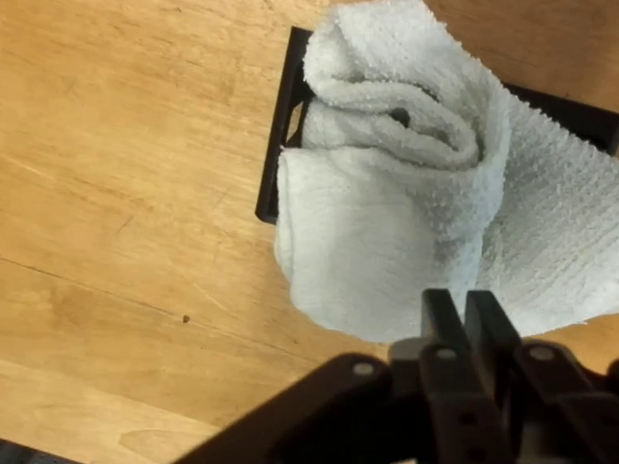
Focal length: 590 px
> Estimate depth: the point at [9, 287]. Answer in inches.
Roughly 17 in.
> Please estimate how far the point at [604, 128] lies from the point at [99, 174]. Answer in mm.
Roughly 300 mm.
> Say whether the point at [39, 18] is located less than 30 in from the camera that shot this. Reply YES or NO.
YES.
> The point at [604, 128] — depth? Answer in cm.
Roughly 22 cm.
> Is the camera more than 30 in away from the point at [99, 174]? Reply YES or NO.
NO.
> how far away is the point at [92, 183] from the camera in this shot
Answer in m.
Roughly 0.39 m.
